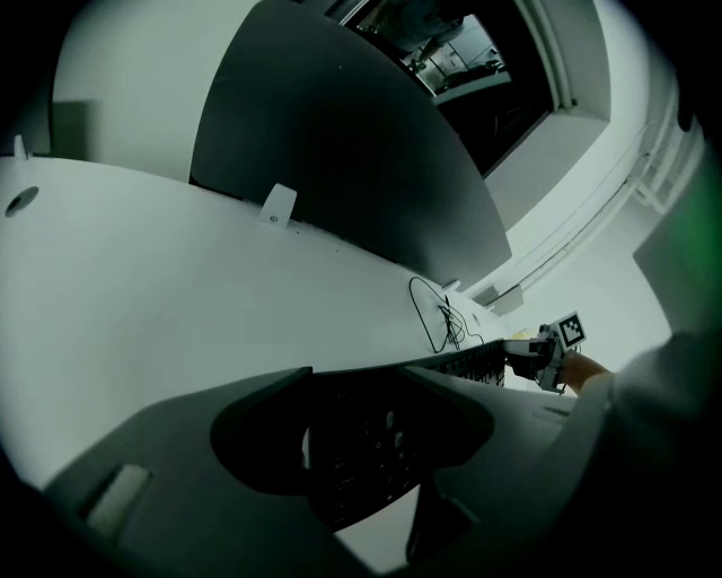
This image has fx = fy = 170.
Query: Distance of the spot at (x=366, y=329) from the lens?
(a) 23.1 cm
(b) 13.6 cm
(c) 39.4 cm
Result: (a) 23.1 cm
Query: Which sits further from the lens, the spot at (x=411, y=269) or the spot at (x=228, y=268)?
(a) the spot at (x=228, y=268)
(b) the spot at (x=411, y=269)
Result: (b) the spot at (x=411, y=269)
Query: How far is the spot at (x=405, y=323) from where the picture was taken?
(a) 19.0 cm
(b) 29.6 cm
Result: (b) 29.6 cm
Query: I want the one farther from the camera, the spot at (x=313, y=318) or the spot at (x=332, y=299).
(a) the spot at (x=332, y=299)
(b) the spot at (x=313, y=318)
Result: (a) the spot at (x=332, y=299)
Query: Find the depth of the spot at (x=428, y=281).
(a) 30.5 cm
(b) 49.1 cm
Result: (b) 49.1 cm
